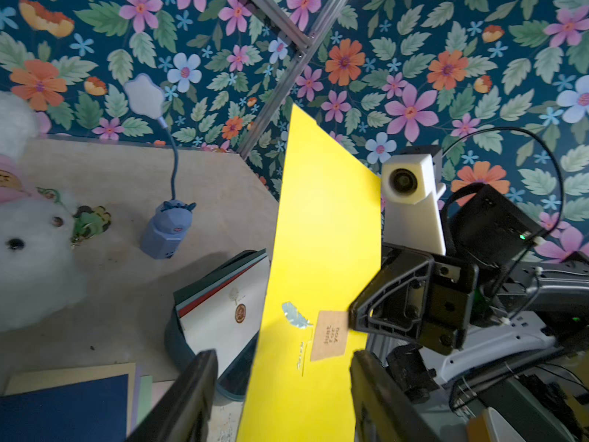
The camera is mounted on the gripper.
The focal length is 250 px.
* **Euclidean distance to the smooth yellow envelope at x=327, y=236 from fingertips:** 2.8 inches.
* **Euclidean distance to the small light-blue toy at x=170, y=223 from fingertips:** 13.8 inches.
